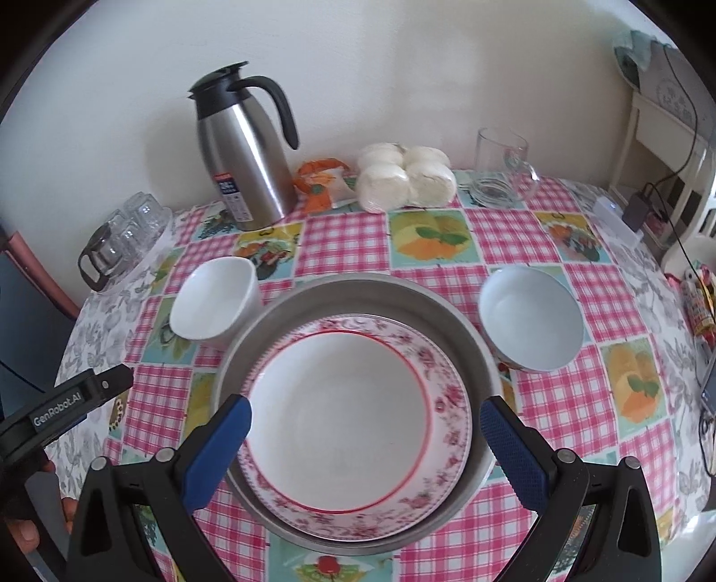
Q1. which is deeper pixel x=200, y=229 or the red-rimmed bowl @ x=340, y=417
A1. pixel x=200, y=229

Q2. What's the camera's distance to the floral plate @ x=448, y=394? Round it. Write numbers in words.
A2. eight inches

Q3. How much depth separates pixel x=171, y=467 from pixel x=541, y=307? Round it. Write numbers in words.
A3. seven inches

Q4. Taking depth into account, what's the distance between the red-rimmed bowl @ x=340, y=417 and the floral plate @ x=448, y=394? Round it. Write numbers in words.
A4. four inches

